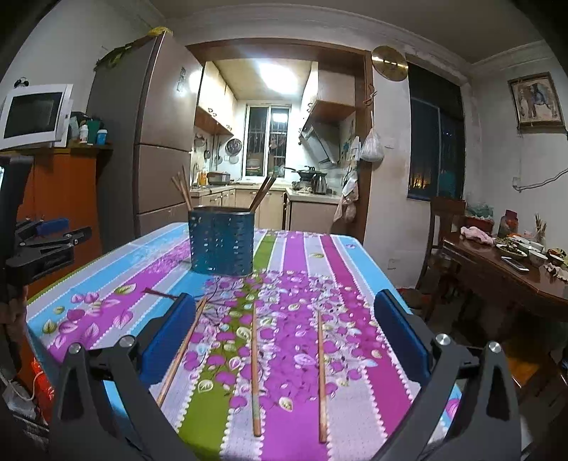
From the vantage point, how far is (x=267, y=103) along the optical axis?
10.904 ft

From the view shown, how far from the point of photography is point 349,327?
31.9cm

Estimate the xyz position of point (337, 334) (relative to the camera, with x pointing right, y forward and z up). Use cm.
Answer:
(7.9, 30.1, -15.1)

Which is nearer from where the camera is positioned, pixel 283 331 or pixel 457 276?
pixel 283 331

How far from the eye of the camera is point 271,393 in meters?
0.194

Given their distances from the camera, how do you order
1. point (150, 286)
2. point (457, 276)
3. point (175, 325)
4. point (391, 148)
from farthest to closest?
point (391, 148), point (457, 276), point (150, 286), point (175, 325)

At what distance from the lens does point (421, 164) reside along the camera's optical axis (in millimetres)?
1565

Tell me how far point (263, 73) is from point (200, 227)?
2.749m

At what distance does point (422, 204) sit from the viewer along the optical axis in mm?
1600

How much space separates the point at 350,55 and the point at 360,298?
6.245ft

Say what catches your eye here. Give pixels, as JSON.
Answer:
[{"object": "wooden dining table", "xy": [511, 270]}]

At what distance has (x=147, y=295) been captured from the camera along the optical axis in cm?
34.4

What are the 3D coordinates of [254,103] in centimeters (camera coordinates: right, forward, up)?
(-55.1, 331.4, 232.4)

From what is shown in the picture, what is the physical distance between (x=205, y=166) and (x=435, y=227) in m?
3.188

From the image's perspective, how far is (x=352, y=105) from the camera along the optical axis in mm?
1638

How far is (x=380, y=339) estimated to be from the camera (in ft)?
0.931

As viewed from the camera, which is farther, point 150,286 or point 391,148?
point 391,148

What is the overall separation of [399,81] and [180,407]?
217.1 centimetres
